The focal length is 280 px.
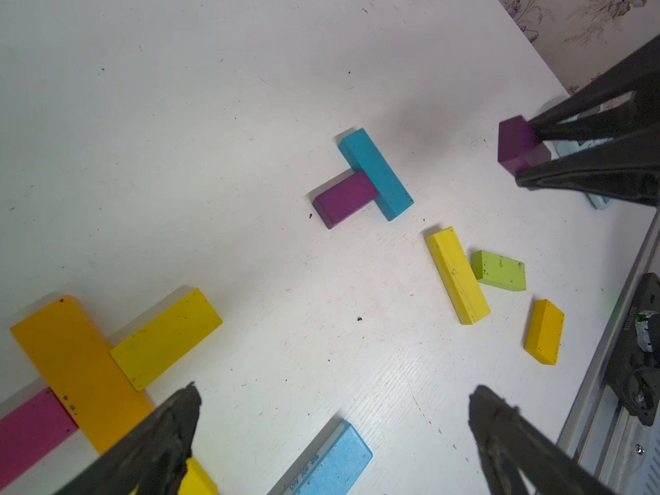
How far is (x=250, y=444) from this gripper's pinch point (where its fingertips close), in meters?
0.140

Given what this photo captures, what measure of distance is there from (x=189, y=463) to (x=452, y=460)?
20.9 cm

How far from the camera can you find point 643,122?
162 mm

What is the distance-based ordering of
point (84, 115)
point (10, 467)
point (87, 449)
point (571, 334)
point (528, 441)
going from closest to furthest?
point (528, 441) → point (10, 467) → point (87, 449) → point (84, 115) → point (571, 334)

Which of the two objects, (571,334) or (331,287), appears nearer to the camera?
(331,287)

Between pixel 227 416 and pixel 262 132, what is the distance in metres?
0.221

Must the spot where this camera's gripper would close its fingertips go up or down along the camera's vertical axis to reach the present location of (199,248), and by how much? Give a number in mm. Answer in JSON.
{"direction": "up", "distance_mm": 48}

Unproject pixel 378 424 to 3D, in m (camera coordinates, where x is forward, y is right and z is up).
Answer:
(0.228, 0.040, -0.135)

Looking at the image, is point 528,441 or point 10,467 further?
point 10,467

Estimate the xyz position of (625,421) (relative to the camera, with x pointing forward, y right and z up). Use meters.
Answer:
(0.317, 0.341, -0.187)

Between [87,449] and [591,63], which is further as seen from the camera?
[591,63]

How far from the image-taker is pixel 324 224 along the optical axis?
0.844 feet

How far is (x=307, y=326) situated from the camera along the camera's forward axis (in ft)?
0.752

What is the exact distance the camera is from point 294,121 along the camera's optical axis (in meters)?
0.275

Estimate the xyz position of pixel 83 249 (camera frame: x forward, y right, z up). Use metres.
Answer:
(0.194, -0.170, -0.001)

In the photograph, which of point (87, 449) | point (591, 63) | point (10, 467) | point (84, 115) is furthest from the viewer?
point (591, 63)

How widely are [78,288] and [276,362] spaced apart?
0.464 feet

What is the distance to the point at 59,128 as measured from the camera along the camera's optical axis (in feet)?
0.681

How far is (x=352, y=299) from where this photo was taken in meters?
0.247

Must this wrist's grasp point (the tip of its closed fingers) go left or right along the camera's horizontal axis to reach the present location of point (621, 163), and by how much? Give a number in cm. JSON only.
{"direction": "right", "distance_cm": 15.7}

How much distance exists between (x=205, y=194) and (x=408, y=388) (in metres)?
0.233

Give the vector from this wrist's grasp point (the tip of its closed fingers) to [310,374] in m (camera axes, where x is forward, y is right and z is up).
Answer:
(0.125, -0.017, -0.044)

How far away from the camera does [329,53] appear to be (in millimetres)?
314

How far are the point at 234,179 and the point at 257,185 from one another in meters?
0.020

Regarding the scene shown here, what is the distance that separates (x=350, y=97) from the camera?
0.308m

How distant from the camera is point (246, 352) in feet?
0.689

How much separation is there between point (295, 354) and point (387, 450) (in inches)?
4.11
